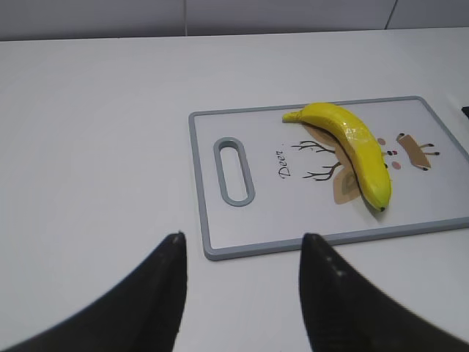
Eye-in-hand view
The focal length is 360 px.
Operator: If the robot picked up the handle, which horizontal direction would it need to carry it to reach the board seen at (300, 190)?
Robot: right
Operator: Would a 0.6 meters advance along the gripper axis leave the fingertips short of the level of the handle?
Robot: No
